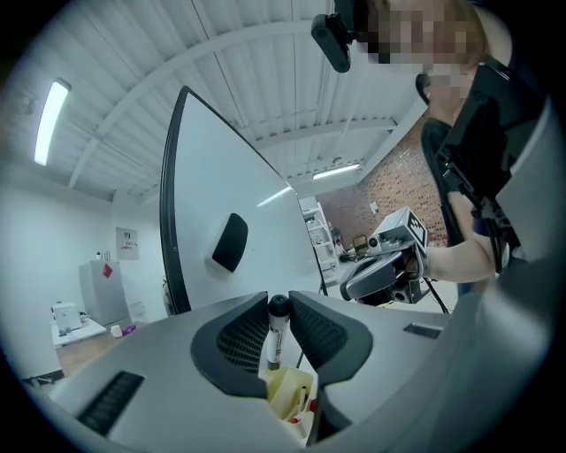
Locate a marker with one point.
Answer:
(274, 343)

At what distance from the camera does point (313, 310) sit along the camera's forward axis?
6.9 cm

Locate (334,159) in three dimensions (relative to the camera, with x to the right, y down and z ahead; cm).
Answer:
(111.9, -128.7, 247.9)

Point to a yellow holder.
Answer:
(289, 395)

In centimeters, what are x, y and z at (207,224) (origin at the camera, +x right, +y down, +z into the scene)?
(-13.4, 0.4, 22.9)

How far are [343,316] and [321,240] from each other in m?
3.57

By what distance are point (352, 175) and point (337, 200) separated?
959 mm

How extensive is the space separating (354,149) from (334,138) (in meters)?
0.94

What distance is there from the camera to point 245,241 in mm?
261

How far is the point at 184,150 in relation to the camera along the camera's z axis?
0.21 meters

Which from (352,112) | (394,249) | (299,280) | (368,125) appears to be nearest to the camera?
(394,249)

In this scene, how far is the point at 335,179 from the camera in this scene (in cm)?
388.3

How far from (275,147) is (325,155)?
4.624 ft

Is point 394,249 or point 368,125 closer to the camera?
point 394,249

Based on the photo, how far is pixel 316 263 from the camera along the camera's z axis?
115.3 cm

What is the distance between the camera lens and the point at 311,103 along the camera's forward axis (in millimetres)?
1472

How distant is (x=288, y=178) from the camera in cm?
355.0

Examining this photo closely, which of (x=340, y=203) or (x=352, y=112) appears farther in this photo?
(x=340, y=203)

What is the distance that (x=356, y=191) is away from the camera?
4.26 m
